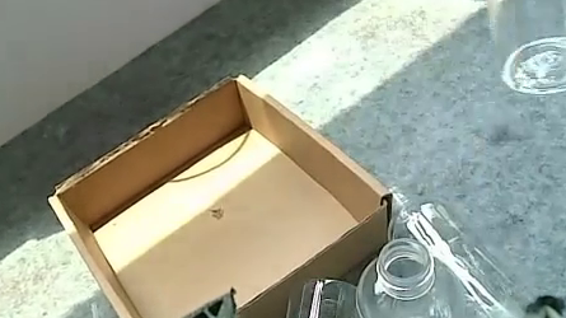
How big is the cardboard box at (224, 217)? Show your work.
Physical span ≈ 15.4 cm
Opposite edges: (105, 295), (335, 146)
Span in the image = √((335 − 105)² + (295 − 146)²) = 274 px
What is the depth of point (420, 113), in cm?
38.8
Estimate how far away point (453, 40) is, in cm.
42.5
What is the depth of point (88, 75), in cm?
49.2
